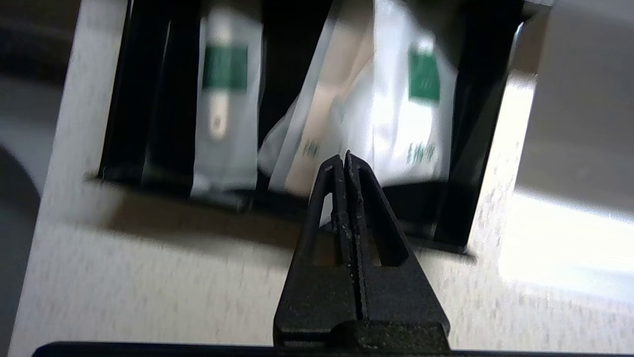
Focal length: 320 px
quick q: the surface at column 150, row 288 farther from cam than the box near column 475, row 149? Format: JSON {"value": true}
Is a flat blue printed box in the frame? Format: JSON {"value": false}
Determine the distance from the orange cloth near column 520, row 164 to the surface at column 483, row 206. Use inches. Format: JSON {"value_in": null}
